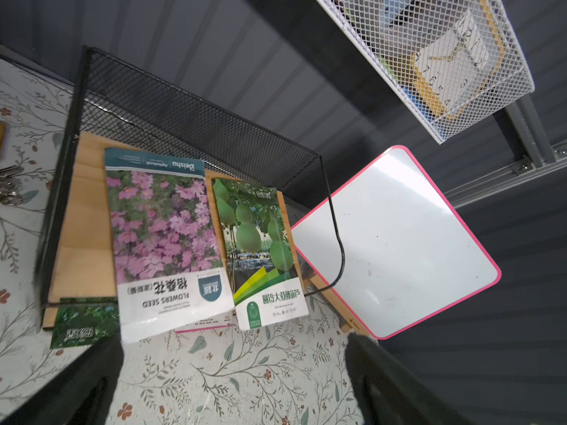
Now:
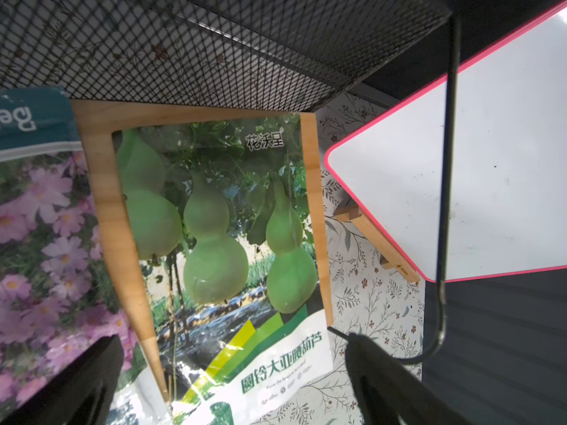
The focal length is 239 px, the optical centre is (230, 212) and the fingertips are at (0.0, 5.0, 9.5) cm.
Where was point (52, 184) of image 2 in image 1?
[199, 186]
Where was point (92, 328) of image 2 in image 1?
[208, 237]
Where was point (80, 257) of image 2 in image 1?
[206, 211]
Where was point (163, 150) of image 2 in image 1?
[228, 188]
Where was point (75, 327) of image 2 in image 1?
[202, 236]
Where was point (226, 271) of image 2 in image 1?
[252, 240]
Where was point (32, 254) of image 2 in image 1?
[192, 205]
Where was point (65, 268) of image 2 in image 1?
[201, 213]
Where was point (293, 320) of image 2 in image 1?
[283, 275]
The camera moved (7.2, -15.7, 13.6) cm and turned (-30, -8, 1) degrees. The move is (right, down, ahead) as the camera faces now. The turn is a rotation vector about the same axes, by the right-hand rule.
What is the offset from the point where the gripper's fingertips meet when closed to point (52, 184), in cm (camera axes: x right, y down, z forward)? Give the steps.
In image 1: (199, 186)
Lens distortion: small
Corrected for the turn = (199, 186) rotated by (30, 8, -1) degrees = (228, 38)
Disparity in x = 228 − 52 = 176 px
Pixels from centre = 228 − 230 = -2 px
Depth = (focal length × move right − pixels from centre × move ahead) ÷ disparity = (239 × 7.2 − (-2) × 13.6) ÷ 176 = (1720.8 − (-27.2)) ÷ 176 = 1748 ÷ 176 = 9.9 cm
Right of the camera = (x − centre x) × depth ÷ focal length = (52 − 230) × 9.9 ÷ 239 = -7.4 cm
Down from the camera = (y − centre y) × depth ÷ focal length = (184 − 212) × 9.9 ÷ 239 = -1.2 cm
Offset = (right, down, depth) − fingertips = (-7.4, -1.2, 9.9) − (0.0, 5.0, 9.5) = (-7.4, -6.2, 0.4) cm
Would closing now pinch that exact spot? no
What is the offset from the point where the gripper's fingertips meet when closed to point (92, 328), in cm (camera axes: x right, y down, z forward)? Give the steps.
In image 1: (208, 237)
Lens distortion: small
Corrected for the turn = (208, 237) rotated by (30, 8, -1) degrees = (241, 105)
Disparity in y = 105 − 328 = -223 px
Pixels from centre = 105 − 212 = -107 px
Depth = (focal length × move down − pixels from centre × move ahead) ÷ disparity = (239 × (-15.7) − (-107) × 13.6) ÷ (-223) = (-3752.3 − (-1455.2)) ÷ (-223) = -2297.1 ÷ (-223) = 10.3 cm
Right of the camera ≈ -6.0 cm
Down from the camera ≈ 4.7 cm
Offset = (right, down, depth) − fingertips = (-6.0, 4.7, 10.3) − (0.0, 5.0, 9.5) = (-6.0, -0.3, 0.8) cm
Would closing now pinch that exact spot? no
